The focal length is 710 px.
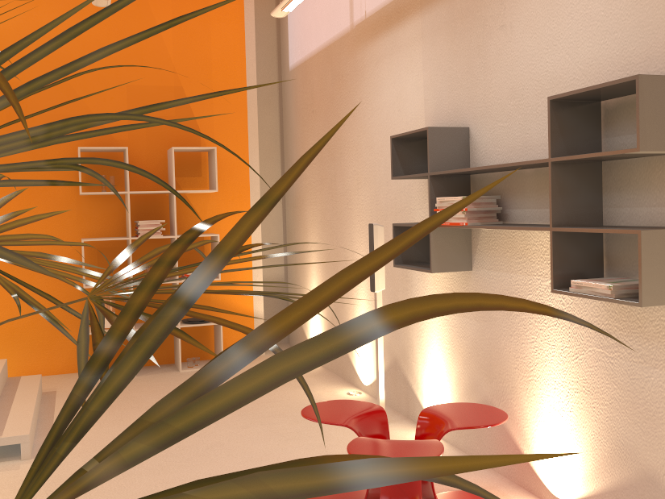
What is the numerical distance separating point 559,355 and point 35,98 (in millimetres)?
5013

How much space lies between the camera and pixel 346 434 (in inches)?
178

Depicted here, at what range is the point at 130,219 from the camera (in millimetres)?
6148

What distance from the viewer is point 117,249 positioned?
21.4 feet

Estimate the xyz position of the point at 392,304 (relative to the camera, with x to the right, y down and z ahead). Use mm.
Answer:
(54, 49, 650)

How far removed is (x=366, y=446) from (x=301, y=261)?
408cm

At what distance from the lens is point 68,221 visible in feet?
20.8

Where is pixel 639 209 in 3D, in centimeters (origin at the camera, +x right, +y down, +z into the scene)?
(119, -16, 279)

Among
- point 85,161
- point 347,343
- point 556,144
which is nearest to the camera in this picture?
point 347,343

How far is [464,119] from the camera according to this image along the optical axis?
3.96 m

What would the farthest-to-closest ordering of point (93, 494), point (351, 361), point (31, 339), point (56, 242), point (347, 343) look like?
point (31, 339) → point (351, 361) → point (93, 494) → point (56, 242) → point (347, 343)

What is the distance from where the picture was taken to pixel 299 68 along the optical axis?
6709 millimetres

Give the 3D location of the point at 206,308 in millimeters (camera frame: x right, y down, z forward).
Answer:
(-219, 102, 1242)

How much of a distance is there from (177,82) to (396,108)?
2.72 metres

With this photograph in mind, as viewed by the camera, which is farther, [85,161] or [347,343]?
[85,161]

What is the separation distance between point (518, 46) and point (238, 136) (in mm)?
3840

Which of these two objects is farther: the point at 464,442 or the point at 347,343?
the point at 464,442

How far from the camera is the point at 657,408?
2.76 m

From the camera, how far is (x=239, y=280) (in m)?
6.92

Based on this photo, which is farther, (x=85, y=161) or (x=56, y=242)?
(x=56, y=242)

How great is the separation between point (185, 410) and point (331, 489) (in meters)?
0.15

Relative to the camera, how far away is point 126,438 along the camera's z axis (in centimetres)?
71

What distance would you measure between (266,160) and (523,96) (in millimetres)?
4337
